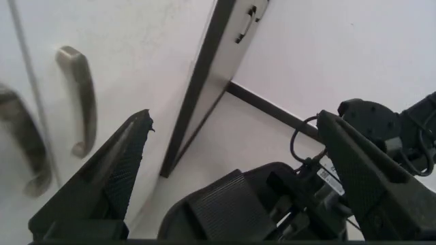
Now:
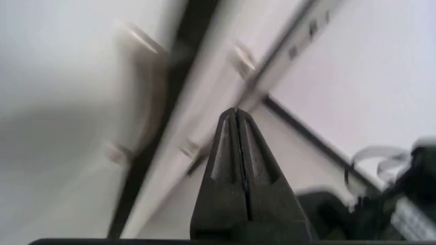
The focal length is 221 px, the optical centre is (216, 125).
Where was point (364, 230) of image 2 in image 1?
[303, 199]
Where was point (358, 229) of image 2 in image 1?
[298, 199]
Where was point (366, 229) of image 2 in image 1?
[305, 197]
